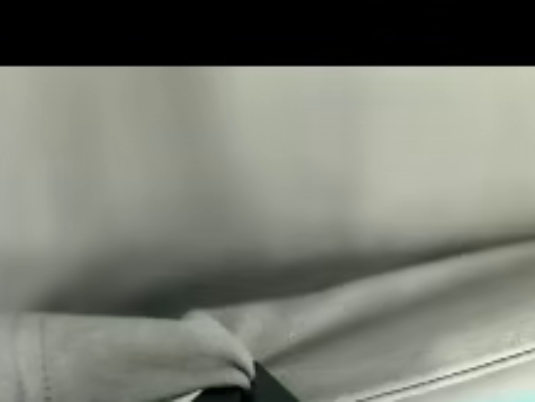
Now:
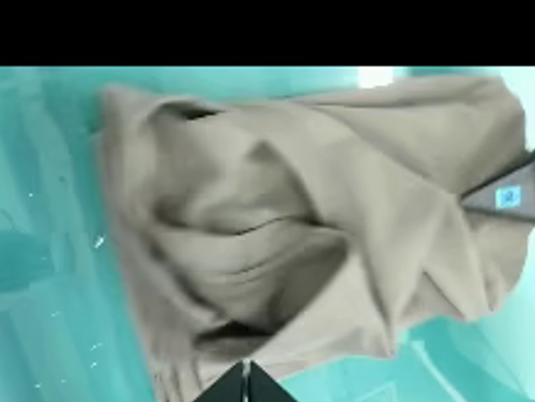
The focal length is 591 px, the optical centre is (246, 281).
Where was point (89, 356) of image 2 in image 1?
out of view
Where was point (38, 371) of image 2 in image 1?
out of view
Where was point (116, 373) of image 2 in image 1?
out of view
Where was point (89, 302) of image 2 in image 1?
out of view
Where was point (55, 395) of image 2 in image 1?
out of view
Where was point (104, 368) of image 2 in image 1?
out of view
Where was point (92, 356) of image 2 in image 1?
out of view
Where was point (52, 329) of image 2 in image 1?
out of view
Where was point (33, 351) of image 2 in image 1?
out of view
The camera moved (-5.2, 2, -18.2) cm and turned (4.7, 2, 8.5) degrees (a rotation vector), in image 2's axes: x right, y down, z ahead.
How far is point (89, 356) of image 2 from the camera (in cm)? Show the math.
In image 1: out of view, so can't triangulate
Estimated depth ≈ 35.9 cm
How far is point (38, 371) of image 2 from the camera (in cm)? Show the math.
In image 1: out of view, so can't triangulate
Estimated depth ≈ 34.7 cm
